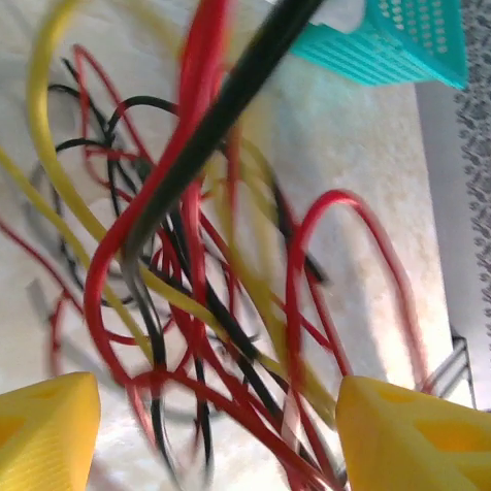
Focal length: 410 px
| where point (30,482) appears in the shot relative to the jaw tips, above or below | Below |
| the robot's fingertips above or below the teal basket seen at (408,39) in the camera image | Below |
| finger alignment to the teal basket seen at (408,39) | Right 152 mm and up 80 mm |
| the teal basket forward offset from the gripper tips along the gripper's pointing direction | 292 mm |
